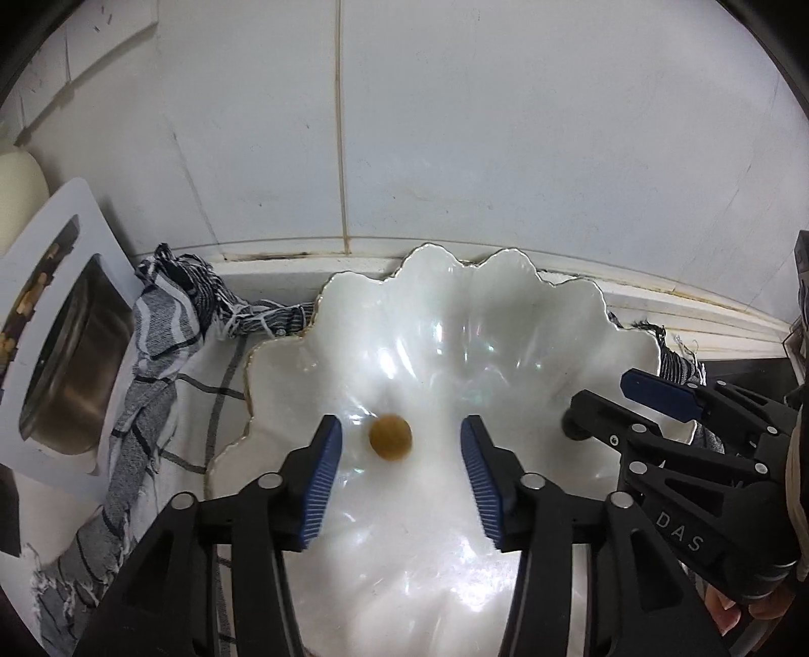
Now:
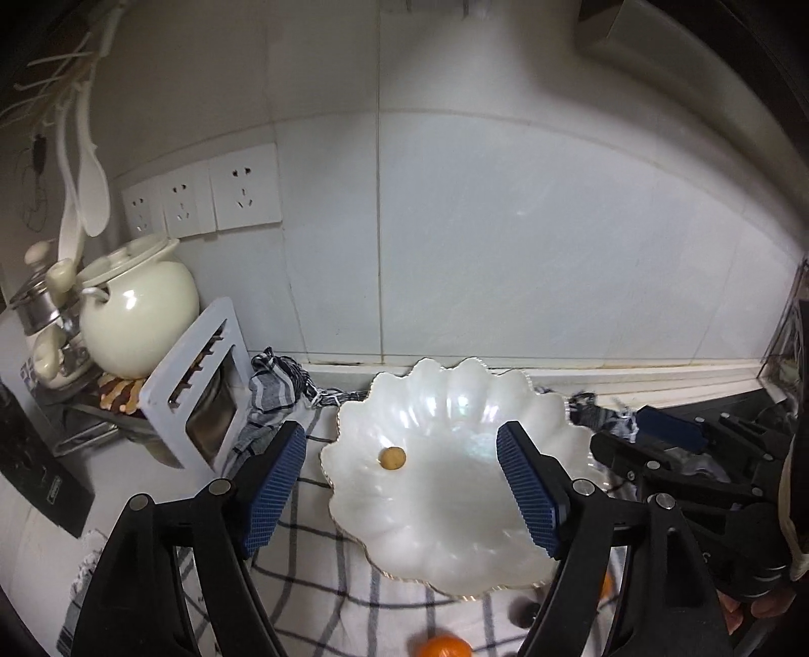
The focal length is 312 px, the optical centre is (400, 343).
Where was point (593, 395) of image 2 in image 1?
[663, 331]
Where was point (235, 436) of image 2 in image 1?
[120, 404]
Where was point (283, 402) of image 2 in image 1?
[179, 336]
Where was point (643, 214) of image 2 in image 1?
out of view
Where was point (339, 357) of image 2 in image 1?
[270, 245]
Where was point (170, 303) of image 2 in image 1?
out of view
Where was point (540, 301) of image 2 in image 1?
[630, 174]
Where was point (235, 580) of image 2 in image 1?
on the gripper
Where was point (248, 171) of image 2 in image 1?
out of view
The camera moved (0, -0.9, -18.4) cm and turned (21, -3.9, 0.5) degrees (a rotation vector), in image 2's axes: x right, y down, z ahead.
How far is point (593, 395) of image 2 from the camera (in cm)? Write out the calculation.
Same point in image 1: (663, 331)
Lens distortion: too large to triangulate
Depth by eye: about 39.1 cm
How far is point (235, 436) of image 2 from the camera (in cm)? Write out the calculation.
Same point in image 1: (120, 404)
Lens distortion: too large to triangulate
Depth by eye: about 33.0 cm
